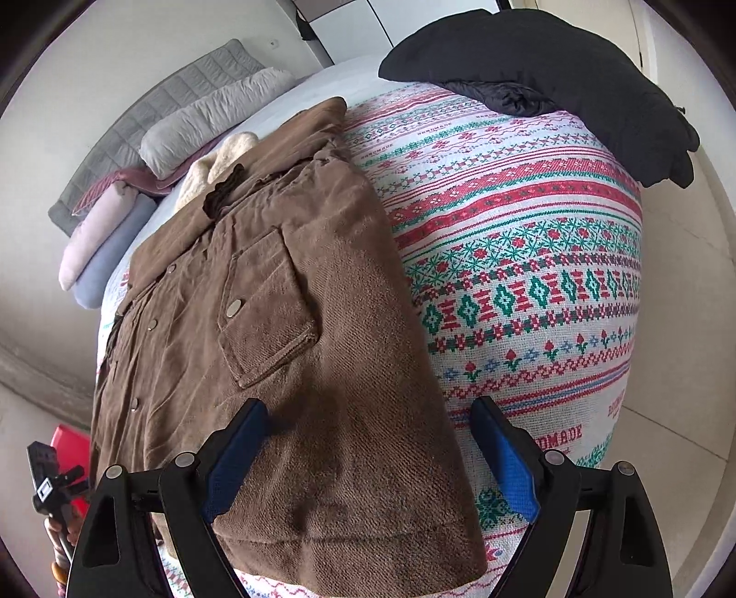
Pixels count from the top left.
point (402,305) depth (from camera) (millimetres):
120
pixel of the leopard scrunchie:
No leopard scrunchie in view
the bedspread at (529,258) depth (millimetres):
120
